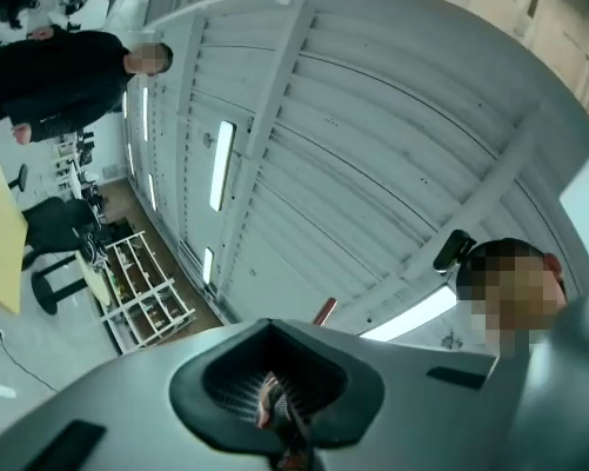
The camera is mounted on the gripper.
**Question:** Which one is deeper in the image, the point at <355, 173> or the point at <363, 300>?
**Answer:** The point at <363, 300>.

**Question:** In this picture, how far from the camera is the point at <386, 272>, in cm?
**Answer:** 171 centimeters.

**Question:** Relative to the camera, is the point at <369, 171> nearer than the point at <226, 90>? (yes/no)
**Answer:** Yes.

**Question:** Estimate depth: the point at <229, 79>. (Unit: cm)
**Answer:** 171 centimeters.

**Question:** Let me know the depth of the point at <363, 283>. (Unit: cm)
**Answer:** 191 centimeters.

